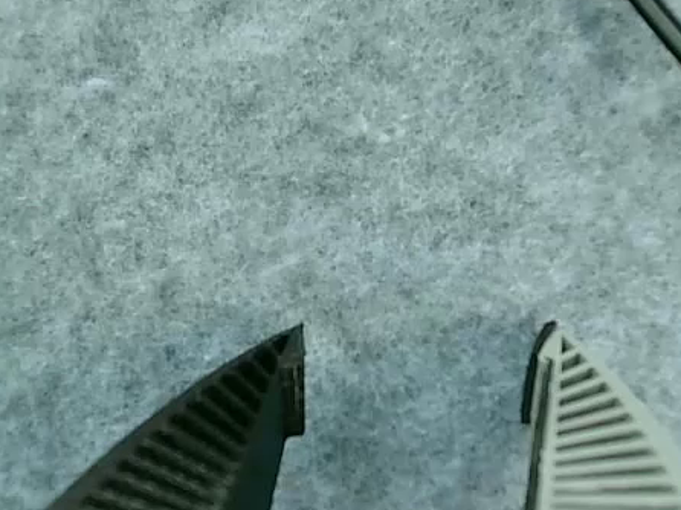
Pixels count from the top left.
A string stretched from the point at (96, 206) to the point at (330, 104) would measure 2.0 inches.
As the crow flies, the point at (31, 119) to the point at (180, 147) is 1.3 inches.
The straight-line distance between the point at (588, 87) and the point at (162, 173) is 3.3 inches.
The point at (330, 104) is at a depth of 5.2 inches.
